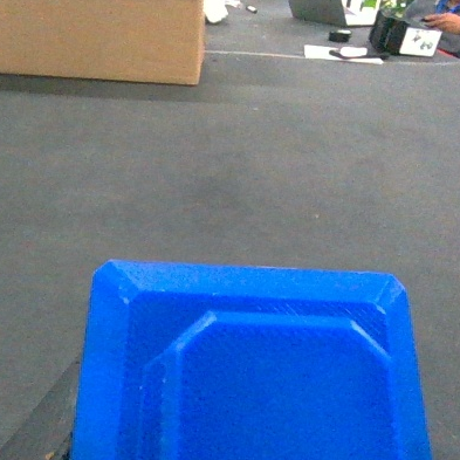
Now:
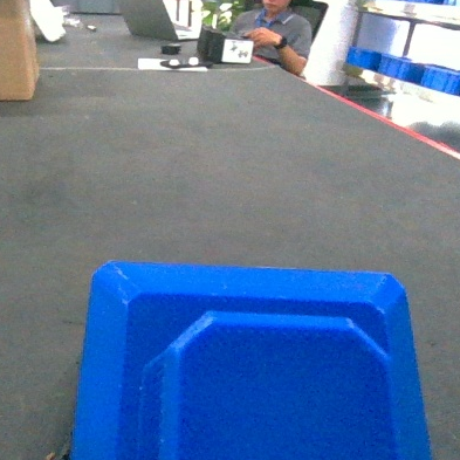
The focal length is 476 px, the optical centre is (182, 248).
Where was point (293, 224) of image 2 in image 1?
out of view
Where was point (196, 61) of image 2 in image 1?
[369, 51]
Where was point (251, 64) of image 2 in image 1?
[434, 58]
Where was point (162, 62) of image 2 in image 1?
[331, 51]
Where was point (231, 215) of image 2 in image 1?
[431, 245]
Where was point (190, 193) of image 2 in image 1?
[378, 211]
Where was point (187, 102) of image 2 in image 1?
[364, 99]
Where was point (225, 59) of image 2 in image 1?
[404, 50]
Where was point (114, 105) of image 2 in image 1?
[283, 97]
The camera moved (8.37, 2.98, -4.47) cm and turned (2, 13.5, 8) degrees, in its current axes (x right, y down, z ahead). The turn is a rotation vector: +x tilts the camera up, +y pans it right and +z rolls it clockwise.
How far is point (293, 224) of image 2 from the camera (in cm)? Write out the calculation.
Match in image 1: out of view, so can't triangulate
Depth by eye ≈ 61.9 cm
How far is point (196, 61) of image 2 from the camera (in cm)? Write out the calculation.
Match in image 1: (369, 51)
Lens distortion: small
Without the rotation = (369, 51) rotated by (-2, -13.5, -8) degrees = (222, 65)
Disparity in x = 222 - 196 = 26 px
Pixels from centre = 222 - 182 = 40 px
Depth = (focal length × move right - pixels from centre × move ahead) / disparity = (476 × 8.37 - 40 × (-4.47)) / 26 = (3984.12 - (-178.8)) / 26 = 4162.92 / 26 = 160.1 cm
